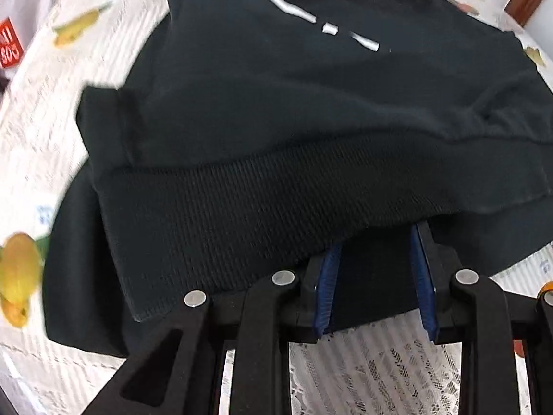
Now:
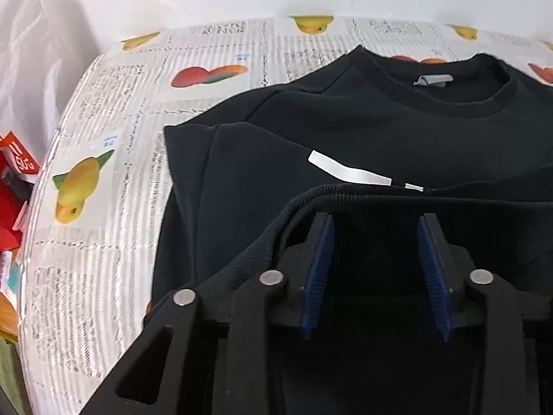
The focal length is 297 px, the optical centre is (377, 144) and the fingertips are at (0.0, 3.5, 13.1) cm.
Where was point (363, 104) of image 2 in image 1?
out of view
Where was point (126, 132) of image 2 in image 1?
out of view
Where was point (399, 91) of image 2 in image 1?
out of view
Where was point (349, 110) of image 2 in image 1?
out of view
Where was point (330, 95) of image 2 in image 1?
out of view
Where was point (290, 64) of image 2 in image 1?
out of view
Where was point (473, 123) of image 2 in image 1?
[389, 14]
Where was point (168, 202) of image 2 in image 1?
[153, 28]
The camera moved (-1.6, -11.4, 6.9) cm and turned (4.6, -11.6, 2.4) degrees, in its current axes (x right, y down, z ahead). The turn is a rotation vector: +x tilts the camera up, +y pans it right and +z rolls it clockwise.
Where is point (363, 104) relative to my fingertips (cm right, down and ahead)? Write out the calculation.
Same point in image 1: out of view, so can't triangulate
Depth: about 24.5 cm
Right of the camera = (x - centre x) * depth / focal length = (363 - 377) * 24.5 / 297 = -1.2 cm
Down from the camera = (y - centre y) * depth / focal length = (104 - 144) * 24.5 / 297 = -3.3 cm
From the fingertips = (right, down, depth) - fingertips = (-1.2, -3.3, 24.5) - (0.0, 3.5, 13.1) = (-1.2, -6.8, 11.4) cm
Is that point where the fingertips would close? no
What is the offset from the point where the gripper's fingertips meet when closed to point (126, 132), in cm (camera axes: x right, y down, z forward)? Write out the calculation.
Same point in image 1: out of view, so can't triangulate
Depth: about 18.6 cm
Right of the camera: about -21.4 cm
Down from the camera: about -1.1 cm
From the fingertips = (right, down, depth) - fingertips = (-21.4, -1.1, 18.6) - (0.0, 3.5, 13.1) = (-21.4, -4.6, 5.5) cm
Is that point where the fingertips would close? no
